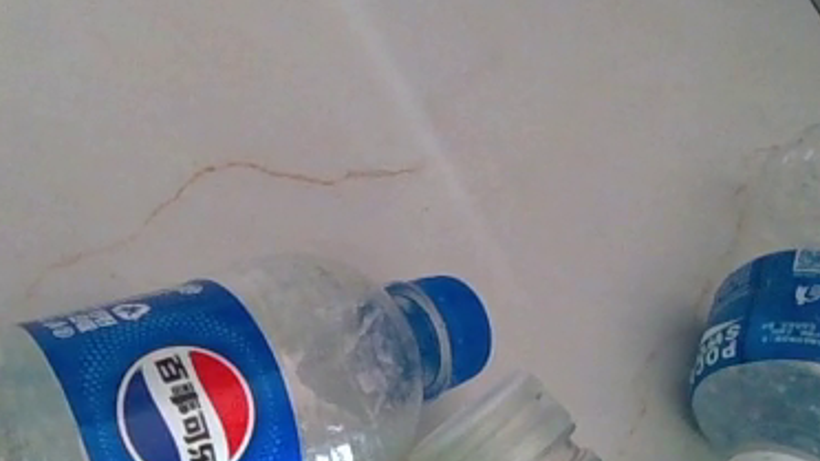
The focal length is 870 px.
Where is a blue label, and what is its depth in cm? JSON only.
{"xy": [170, 373], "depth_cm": 16.2}
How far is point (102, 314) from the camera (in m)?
0.17
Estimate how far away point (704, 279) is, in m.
0.32
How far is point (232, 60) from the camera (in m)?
0.27
